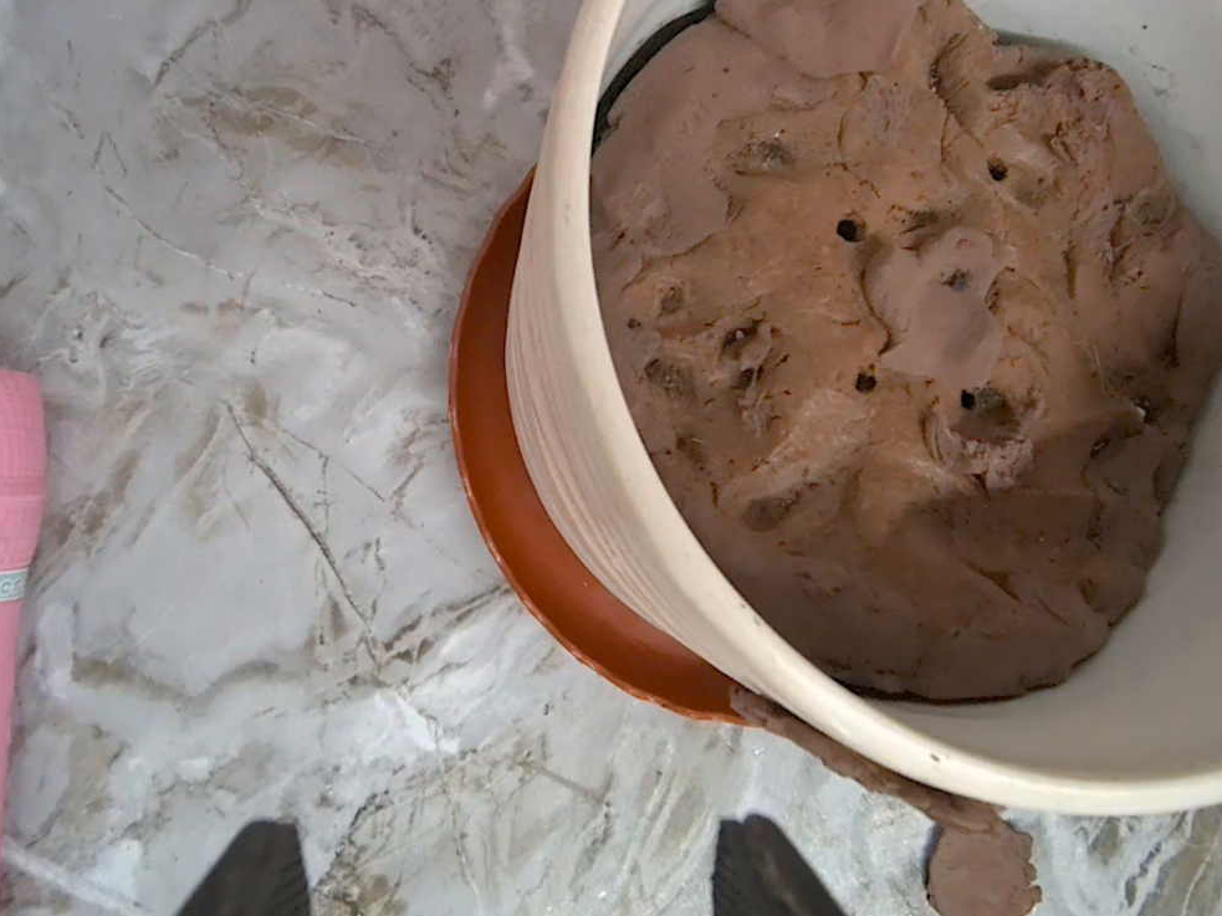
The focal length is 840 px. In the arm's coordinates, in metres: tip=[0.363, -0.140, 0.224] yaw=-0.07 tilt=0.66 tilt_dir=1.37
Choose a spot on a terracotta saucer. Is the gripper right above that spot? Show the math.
Terracotta saucer: at (571, 603)
Where the gripper would land: (459, 649)
Error right in the picture ~ 0.038 m
Error up in the picture ~ 0.016 m
Picture right, in the arm's axes = (cos(yaw), sin(yaw)) = (cos(-0.07), sin(-0.07)) = (0.998, -0.070)
Picture up, in the arm's axes = (-sin(yaw), cos(yaw)) = (0.070, 0.998)
Move = error right * picture right + error up * picture up = 0.038 * (0.998, -0.070) + 0.016 * (0.070, 0.998) = (0.039, 0.013) m
Target = tip + move = (0.363, -0.140) + (0.039, 0.013) = (0.402, -0.127) m
Length of the move = sqrt(0.039**2 + 0.013**2) = 0.041 m
Lined up (within 0.02 m)? 0.041 >= 0.02, so no
